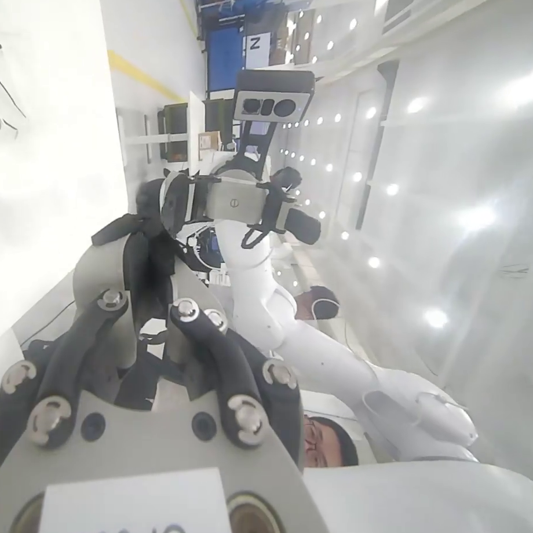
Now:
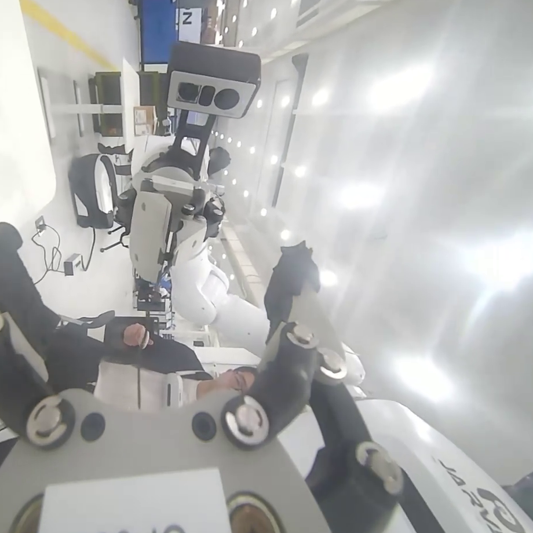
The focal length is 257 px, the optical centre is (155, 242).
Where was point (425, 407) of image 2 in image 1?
out of view
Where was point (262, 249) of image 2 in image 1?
[344, 280]
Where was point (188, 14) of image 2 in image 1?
[256, 39]
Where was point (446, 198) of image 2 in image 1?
out of view
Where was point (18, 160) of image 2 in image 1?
[102, 189]
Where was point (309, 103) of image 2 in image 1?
[402, 113]
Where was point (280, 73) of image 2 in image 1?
[363, 83]
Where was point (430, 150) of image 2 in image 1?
out of view
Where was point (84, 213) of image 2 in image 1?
hidden
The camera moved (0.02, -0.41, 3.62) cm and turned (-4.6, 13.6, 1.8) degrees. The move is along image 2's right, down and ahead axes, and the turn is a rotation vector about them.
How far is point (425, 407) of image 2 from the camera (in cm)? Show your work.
Match in image 1: out of view, so can't triangulate
Depth by eye ≈ 348.1 cm
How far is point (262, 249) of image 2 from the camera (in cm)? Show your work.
Match in image 1: (344, 280)
Lens distortion: small
Corrected for the turn = (344, 280) rotated by (4.6, -13.6, -1.8) degrees = (262, 251)
Shift in y = 251 - 249 = 2 px, too small to triangulate
Depth by eye ≈ 622.6 cm
